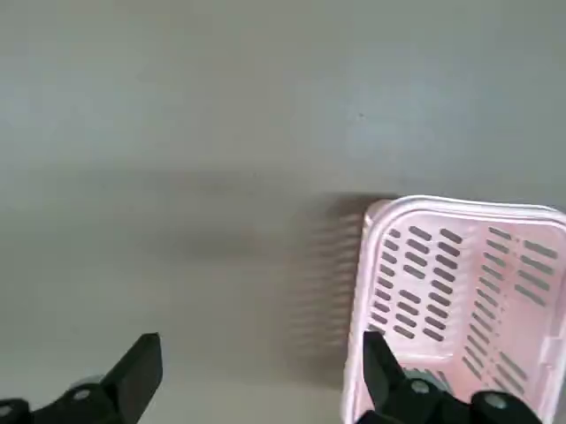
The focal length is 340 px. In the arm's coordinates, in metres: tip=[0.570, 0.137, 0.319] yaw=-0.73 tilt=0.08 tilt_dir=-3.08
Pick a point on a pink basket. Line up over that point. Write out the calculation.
Pink basket: pixel (461, 287)
Spot straight below the gripper: (292, 213)
Gap right in the image ≈ 0.231 m
Gap up in the image ≈ -0.102 m
Image right, in the arm's axes = (cos(yaw), sin(yaw)) = (cos(-0.73), sin(-0.73)) = (0.745, -0.667)
Image up, in the arm's axes = (-sin(yaw), cos(yaw)) = (0.667, 0.745)
Move = gap right · image right + gap up · image up = 0.231 · (0.745, -0.667) + (-0.102) · (0.667, 0.745) = (0.104, -0.230) m
New position = tip + move = (0.570, 0.137) + (0.104, -0.230) = (0.674, -0.093) m
Length of the move = √(0.104² + (-0.230)²) = 0.252 m
Lined up before the move (within 0.02 m)? 0.252 ≥ 0.02, so no
